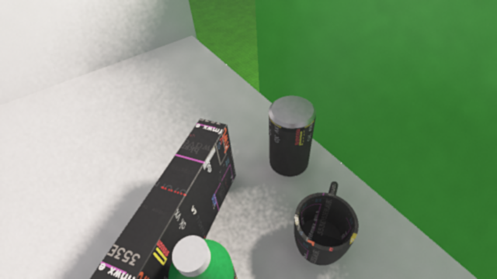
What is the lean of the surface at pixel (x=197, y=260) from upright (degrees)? 90
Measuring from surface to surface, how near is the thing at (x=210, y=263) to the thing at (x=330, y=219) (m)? 0.084
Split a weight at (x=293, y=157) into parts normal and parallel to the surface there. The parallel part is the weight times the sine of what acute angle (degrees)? 90
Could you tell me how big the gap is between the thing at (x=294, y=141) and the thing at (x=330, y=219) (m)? 0.055
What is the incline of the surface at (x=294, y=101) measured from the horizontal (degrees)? 0
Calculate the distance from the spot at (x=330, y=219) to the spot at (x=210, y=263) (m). 0.206
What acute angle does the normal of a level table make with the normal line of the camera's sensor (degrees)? 42
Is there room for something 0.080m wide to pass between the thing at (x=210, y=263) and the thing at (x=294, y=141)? Yes
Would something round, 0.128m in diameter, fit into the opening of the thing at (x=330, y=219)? No
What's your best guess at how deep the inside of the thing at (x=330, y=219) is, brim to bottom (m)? 0.059
